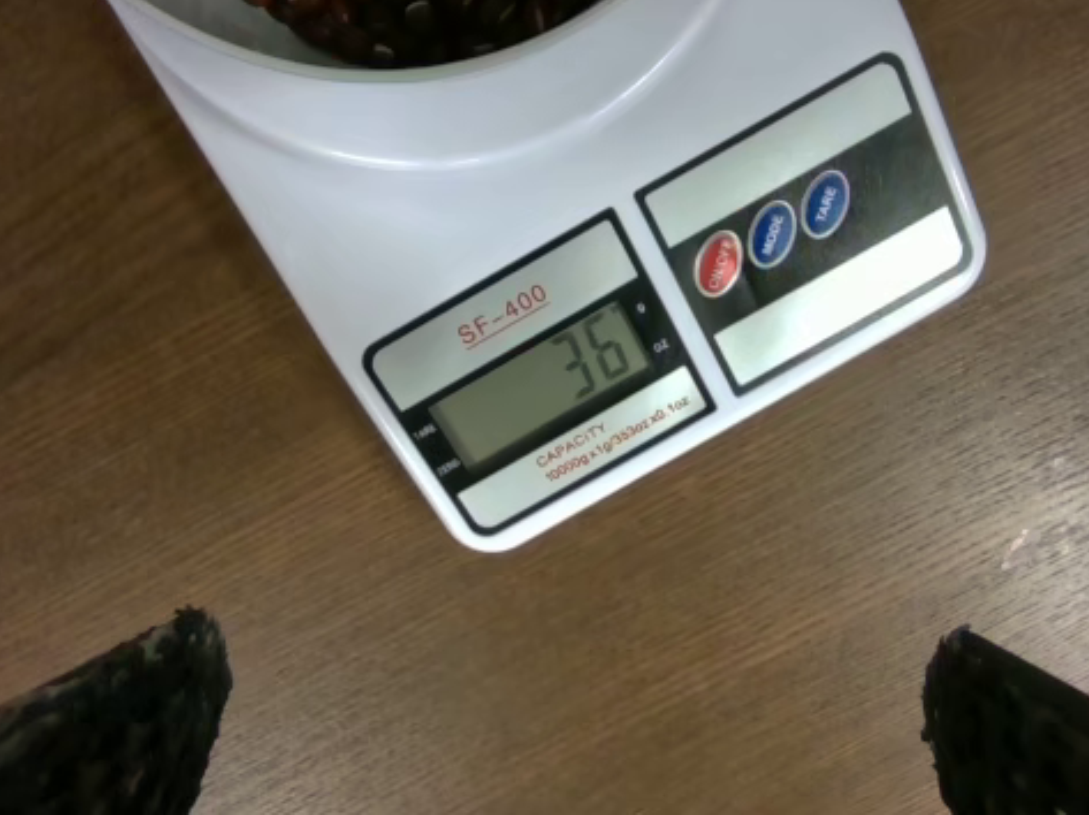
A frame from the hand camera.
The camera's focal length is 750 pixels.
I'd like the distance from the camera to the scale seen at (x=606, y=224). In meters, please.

0.172 m

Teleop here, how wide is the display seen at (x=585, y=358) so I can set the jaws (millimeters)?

17 mm

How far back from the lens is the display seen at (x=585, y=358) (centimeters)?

18.0 cm

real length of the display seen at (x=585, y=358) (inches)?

2.0 in

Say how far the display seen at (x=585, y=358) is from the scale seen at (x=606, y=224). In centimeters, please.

3.2 cm

